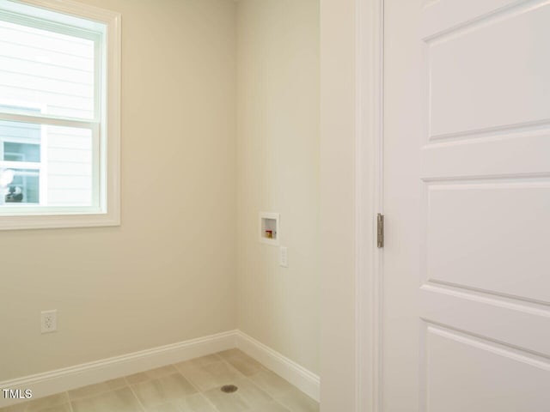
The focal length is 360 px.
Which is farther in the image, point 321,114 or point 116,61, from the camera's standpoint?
point 116,61

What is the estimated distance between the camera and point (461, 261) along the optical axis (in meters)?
1.17

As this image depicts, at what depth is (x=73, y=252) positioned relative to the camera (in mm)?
2309

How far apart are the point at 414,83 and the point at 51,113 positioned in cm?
222

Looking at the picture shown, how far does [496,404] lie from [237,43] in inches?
112

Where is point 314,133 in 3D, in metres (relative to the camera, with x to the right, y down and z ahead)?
(0.24, -0.44, 2.21)

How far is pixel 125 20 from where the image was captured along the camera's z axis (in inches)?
96.3

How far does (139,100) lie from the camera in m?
2.52

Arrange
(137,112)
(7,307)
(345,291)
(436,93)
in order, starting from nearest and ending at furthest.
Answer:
(436,93), (345,291), (7,307), (137,112)

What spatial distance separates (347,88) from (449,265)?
799mm

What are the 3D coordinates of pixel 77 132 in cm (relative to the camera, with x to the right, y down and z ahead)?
(-132, -49, 242)

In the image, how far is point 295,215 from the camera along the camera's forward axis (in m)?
2.37

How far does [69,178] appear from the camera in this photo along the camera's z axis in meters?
2.39

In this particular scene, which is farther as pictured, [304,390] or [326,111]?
[304,390]

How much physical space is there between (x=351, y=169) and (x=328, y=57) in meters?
0.52

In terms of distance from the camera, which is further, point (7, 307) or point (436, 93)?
point (7, 307)

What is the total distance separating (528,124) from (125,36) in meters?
2.43

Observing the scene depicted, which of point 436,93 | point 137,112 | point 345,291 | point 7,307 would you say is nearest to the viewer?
point 436,93

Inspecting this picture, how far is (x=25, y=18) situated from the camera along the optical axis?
2.26 m

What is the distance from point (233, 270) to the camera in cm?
297

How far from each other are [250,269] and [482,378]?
6.21 ft

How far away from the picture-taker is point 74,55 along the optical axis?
95.2 inches

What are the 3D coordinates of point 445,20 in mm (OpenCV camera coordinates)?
(564, -615, 1196)
